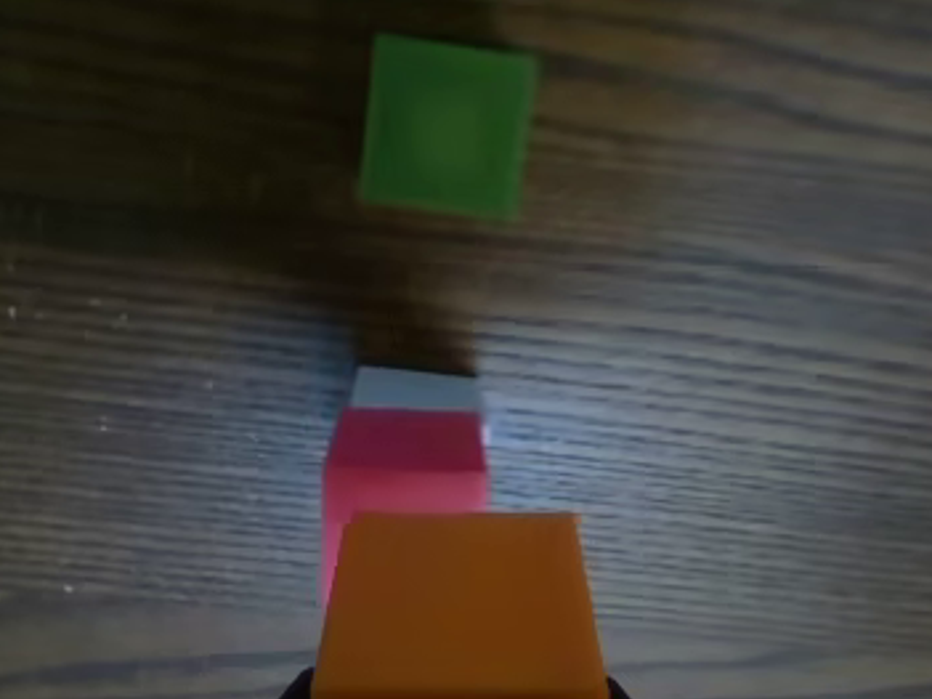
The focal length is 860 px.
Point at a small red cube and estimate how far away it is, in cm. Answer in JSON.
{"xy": [407, 482], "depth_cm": 13.2}
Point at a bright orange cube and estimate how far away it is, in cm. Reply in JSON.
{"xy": [463, 647], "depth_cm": 8.3}
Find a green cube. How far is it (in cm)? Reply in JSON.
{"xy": [450, 123], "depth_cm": 13.8}
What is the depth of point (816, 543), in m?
0.195
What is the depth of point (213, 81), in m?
0.159
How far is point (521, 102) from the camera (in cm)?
13.7
